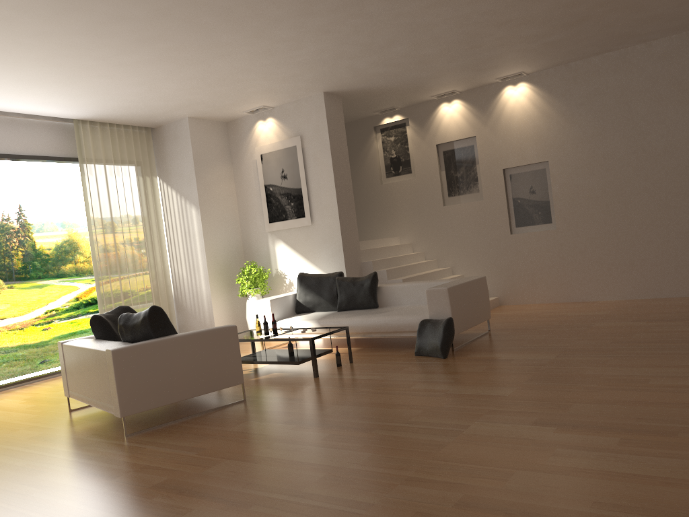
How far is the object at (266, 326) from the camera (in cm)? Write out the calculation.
Edge pixels: (265, 314), (267, 335)
Actual size ≈ 25.1 cm
Size in pixels = sqrt((267 - 265)^2 + (335 - 314)^2) = 21 px
Focal length ≈ 600 px
Depth = focal length * actual size / size in pixels = 600 * 25.1 / 21 = 717.1 cm
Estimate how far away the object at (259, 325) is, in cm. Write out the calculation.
Edge pixels: (257, 314), (259, 336)
Actual size ≈ 26.6 cm
Size in pixels = sqrt((259 - 257)^2 + (336 - 314)^2) = 22 px
Depth = focal length * actual size / size in pixels = 600 * 26.6 / 22 = 725.5 cm
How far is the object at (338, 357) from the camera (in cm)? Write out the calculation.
Edge pixels: (336, 345), (339, 366)
Actual size ≈ 24.4 cm
Size in pixels = sqrt((339 - 336)^2 + (366 - 345)^2) = 21 px
Depth = focal length * actual size / size in pixels = 600 * 24.4 / 21 = 697.1 cm
